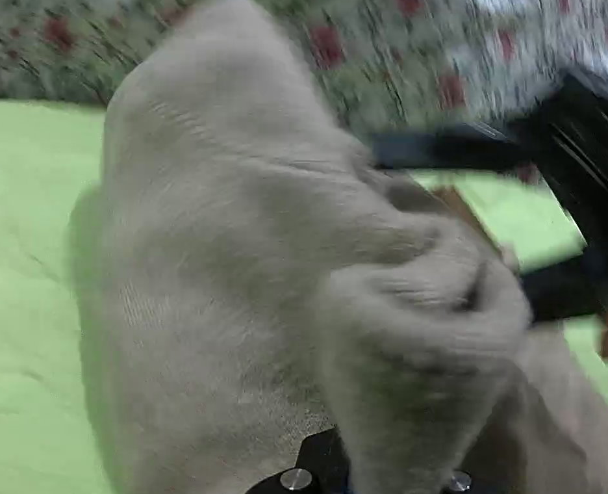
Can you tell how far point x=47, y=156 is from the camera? 11.5in
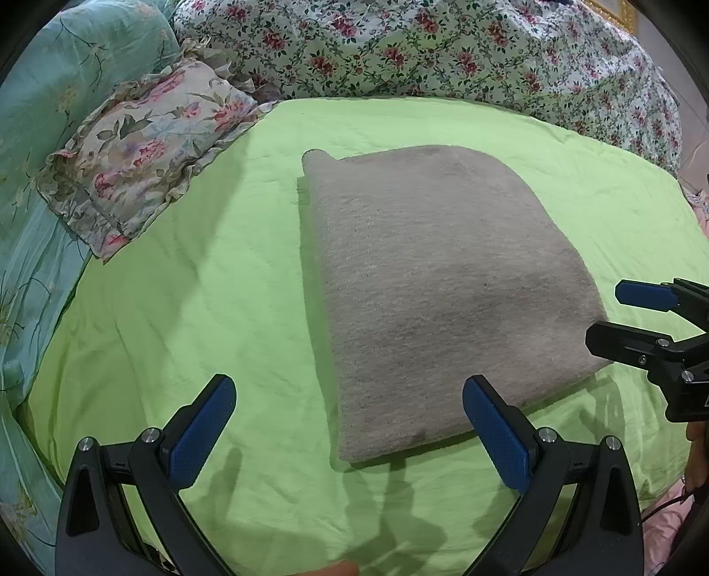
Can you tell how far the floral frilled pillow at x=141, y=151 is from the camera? 11.2in
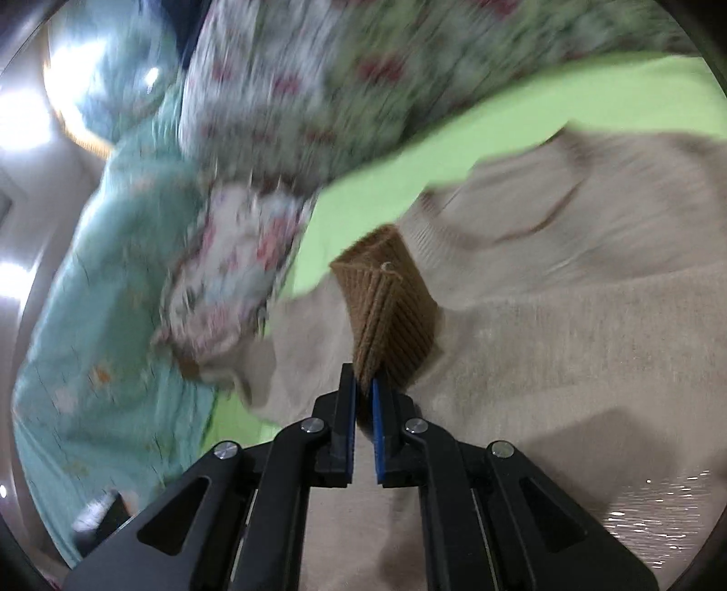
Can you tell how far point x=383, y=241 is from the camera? 5.2in
